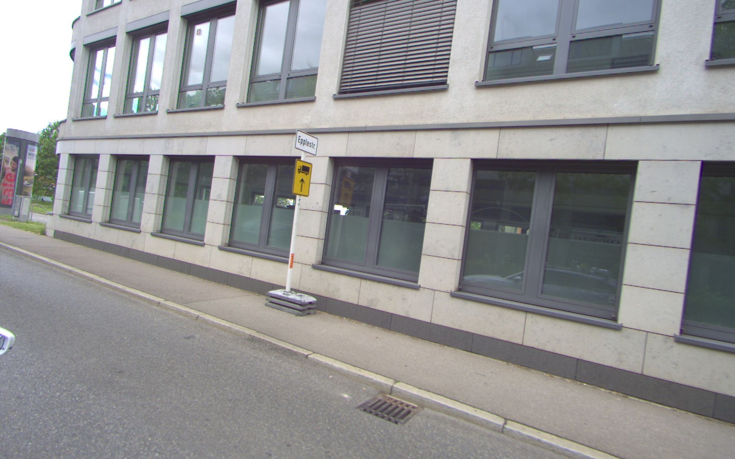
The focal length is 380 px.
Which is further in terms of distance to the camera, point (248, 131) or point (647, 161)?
point (248, 131)

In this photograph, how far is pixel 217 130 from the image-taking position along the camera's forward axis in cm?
877

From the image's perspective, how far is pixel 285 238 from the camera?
7738 mm

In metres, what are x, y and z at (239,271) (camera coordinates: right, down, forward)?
(-2.79, 0.65, 8.11)

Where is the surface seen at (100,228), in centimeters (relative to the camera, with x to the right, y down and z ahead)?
(-798, -31, 1120)

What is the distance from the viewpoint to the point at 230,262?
825cm

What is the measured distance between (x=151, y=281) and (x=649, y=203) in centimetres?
844

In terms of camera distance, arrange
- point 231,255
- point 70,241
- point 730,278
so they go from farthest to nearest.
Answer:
1. point 70,241
2. point 231,255
3. point 730,278

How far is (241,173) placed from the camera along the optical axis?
8.64 m

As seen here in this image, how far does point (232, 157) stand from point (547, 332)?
7079mm

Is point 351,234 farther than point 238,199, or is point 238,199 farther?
point 238,199

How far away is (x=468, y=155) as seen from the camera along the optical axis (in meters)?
5.75

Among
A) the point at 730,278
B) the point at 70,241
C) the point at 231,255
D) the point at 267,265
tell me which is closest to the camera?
the point at 730,278

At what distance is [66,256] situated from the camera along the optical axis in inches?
366

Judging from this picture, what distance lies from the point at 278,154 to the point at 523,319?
5.46 m

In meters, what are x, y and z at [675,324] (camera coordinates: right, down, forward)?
(3.56, 0.96, 4.40)

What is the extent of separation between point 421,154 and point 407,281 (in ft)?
6.58

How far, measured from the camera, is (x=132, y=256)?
10251mm

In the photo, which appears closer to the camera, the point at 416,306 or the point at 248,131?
the point at 416,306

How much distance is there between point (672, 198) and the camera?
4473 mm

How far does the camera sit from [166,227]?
9955mm

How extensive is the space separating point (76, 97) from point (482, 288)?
1435cm

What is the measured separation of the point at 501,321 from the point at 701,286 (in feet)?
7.60
